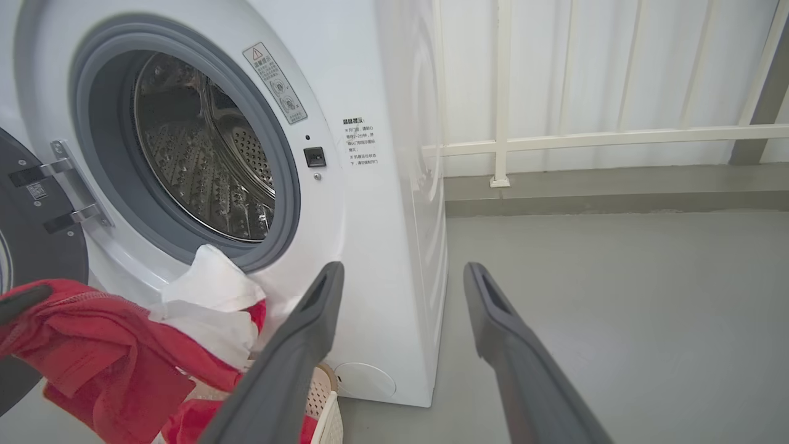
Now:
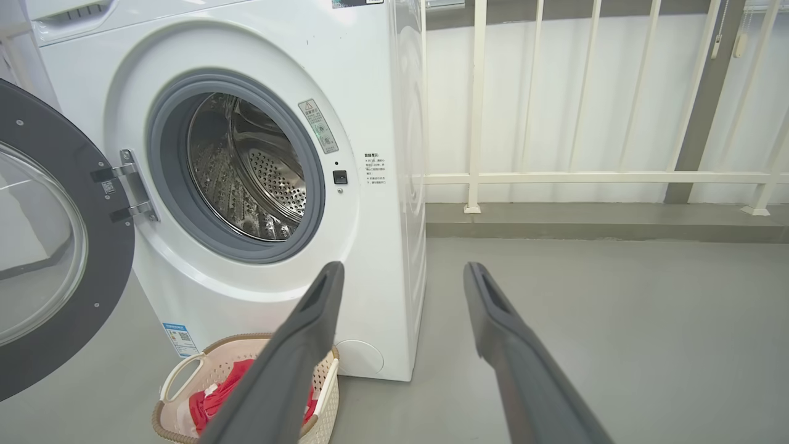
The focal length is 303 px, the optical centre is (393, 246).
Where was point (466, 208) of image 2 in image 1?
[492, 181]
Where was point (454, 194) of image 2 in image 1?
[478, 165]
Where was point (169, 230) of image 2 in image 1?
[127, 236]
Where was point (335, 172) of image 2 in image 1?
[307, 151]
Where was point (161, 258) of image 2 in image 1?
[123, 270]
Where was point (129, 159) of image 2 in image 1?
[62, 152]
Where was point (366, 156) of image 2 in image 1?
[346, 124]
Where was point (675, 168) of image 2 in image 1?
[751, 121]
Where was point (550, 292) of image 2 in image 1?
[599, 282]
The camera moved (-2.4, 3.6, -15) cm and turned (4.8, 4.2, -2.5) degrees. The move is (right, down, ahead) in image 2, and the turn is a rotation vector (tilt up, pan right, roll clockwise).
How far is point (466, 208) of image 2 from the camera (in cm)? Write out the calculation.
Match in image 1: (492, 181)
Lens distortion: small
Corrected for the turn = (492, 181) rotated by (-4.8, -4.2, 2.5) degrees = (469, 212)
Disparity in y = 212 - 208 = 4 px, too small to triangulate
Depth ≈ 141.5 cm
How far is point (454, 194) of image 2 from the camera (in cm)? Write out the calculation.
Match in image 1: (478, 165)
Lens distortion: small
Corrected for the turn = (478, 165) rotated by (-4.8, -4.2, 2.5) degrees = (456, 196)
Disparity in x = 456 - 454 = 2 px, too small to triangulate
Depth ≈ 150.3 cm
